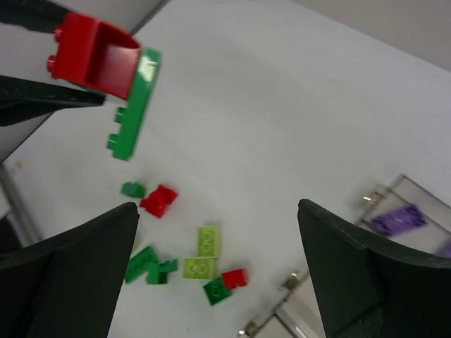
To crop away whatever lies beyond the purple brick seen at 403,220, on the side opposite the yellow-green brick seen at 207,234, which edge of the image would you trim, right or left? right
If something is placed just right of the yellow-green brick seen at 207,234 in the picture, is it on the side of the yellow-green brick seen at 207,234 that faces the purple brick seen at 403,220? yes
